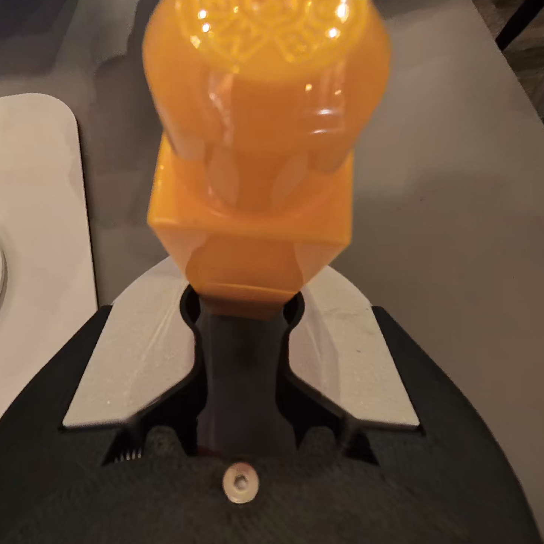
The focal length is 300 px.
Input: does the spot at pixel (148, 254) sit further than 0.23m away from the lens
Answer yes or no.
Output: No
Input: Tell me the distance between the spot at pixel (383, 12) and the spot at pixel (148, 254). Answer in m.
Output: ~0.247m
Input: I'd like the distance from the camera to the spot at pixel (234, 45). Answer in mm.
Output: Approximately 29mm.
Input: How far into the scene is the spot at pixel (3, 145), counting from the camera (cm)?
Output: Close to 16.2cm.
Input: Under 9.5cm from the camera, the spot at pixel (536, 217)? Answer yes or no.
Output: No
